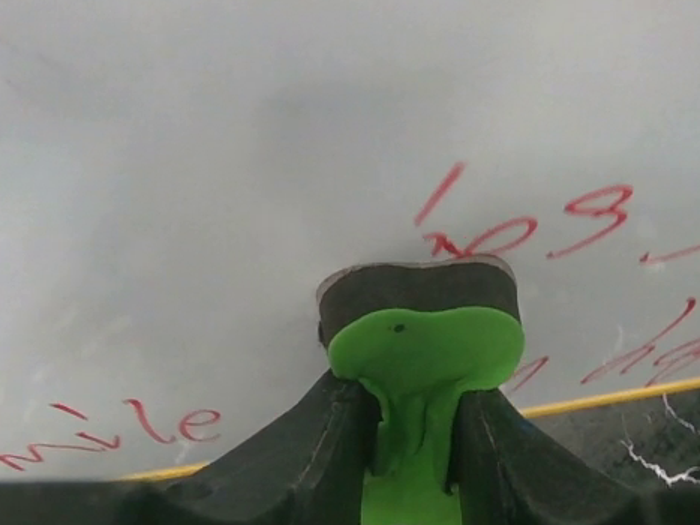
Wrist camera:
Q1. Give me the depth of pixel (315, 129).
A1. 3.9 in

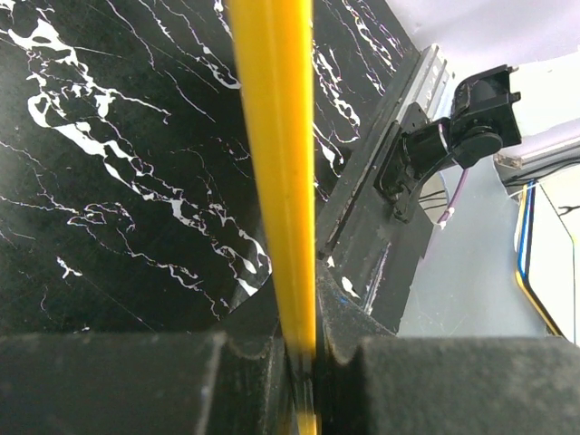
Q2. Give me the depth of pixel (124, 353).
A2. 1.3 in

